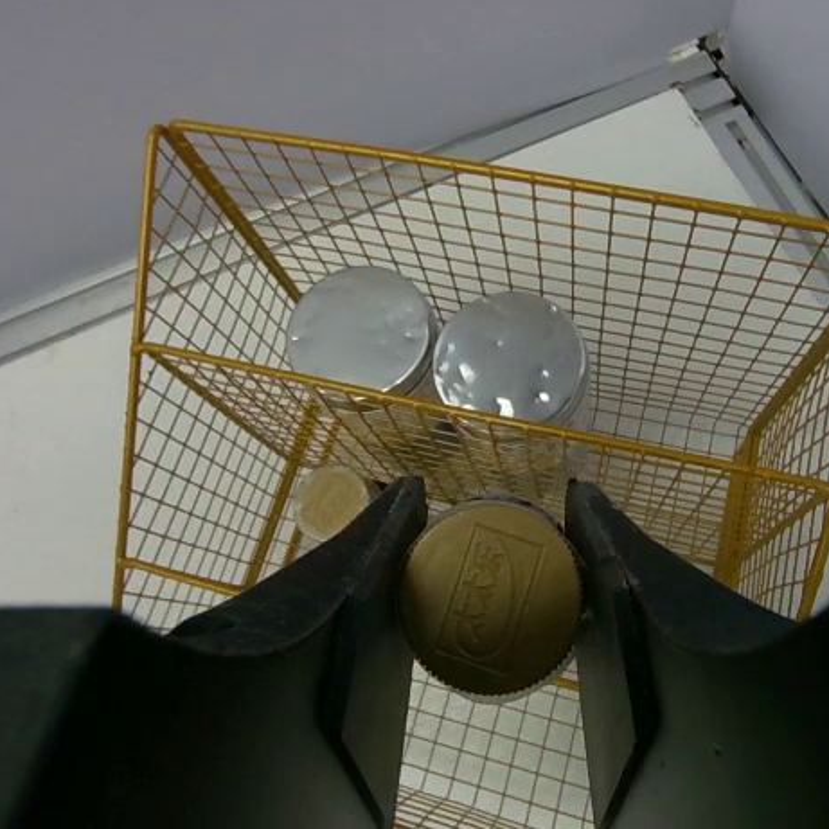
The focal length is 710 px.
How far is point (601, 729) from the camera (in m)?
0.096
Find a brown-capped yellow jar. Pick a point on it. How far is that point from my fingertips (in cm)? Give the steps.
Where the fingertips would meet: pixel (493, 494), depth: about 14.9 cm
Brown-capped yellow jar: pixel (490, 596), depth: about 10.4 cm
Forward = object depth - fingertip depth = 10.4 - 14.9 = -4.5 cm
Right of the fingertips: about -0.1 cm
Down from the fingertips: about 0.9 cm
Straight-line distance = sqrt(forward^2 + right^2 + down^2) = sqrt((-4.5)^2 + (-0.1)^2 + 0.9^2) = 4.6 cm
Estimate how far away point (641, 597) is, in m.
0.083
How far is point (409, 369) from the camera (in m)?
0.261
